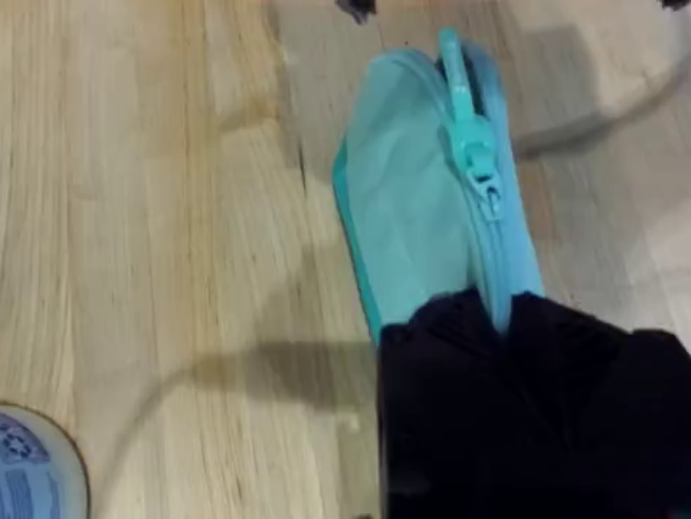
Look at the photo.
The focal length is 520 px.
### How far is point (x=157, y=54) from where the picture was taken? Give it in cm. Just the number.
33.3

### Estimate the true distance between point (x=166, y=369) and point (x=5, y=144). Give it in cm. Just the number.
17.2

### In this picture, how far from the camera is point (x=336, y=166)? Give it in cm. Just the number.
29.7

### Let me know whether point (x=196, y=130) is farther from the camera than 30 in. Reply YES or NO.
NO

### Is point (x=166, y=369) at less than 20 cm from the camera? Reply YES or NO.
NO

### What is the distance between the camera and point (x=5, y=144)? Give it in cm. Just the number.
32.5

